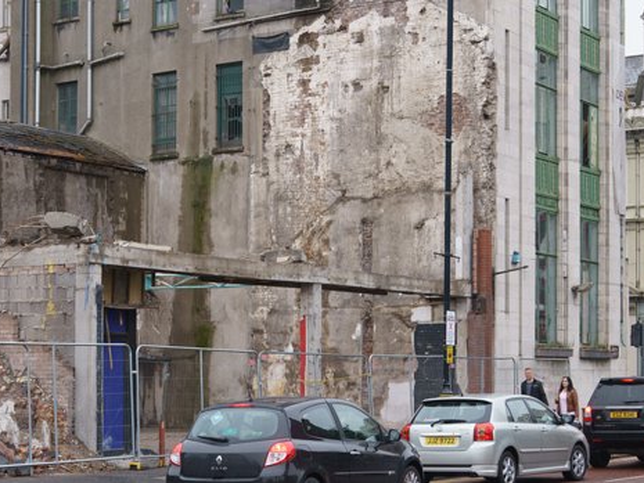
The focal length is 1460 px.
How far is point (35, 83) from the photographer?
4183cm

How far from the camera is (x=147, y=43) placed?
39893 mm

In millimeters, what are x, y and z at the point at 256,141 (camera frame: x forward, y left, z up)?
(38113, 1702, 2608)

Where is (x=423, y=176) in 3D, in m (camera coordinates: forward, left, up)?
(35.45, -2.46, 1.58)

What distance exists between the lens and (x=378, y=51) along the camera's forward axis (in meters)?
36.4

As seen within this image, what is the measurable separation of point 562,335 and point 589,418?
41.9ft

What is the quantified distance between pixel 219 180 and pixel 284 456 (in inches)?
898

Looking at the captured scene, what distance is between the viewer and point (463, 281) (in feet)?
113

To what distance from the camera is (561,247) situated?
3859 cm

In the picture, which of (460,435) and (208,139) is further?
(208,139)

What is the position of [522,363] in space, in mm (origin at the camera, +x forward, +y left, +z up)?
(36171, -4993, -3030)

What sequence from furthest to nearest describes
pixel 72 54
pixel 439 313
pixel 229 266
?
pixel 72 54, pixel 439 313, pixel 229 266

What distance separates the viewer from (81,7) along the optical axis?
41226 mm

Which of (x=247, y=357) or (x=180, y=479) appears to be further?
(x=247, y=357)

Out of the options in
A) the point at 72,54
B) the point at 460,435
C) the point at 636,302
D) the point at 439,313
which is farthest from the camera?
the point at 636,302

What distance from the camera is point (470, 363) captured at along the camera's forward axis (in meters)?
34.1

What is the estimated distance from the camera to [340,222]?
120ft

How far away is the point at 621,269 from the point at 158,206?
44.0ft

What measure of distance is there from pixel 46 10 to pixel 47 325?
19.0 m

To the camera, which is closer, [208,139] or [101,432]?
[101,432]

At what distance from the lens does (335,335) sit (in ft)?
119

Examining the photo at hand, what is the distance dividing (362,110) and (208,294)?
20.7 feet

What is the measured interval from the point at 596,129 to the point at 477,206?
7521mm
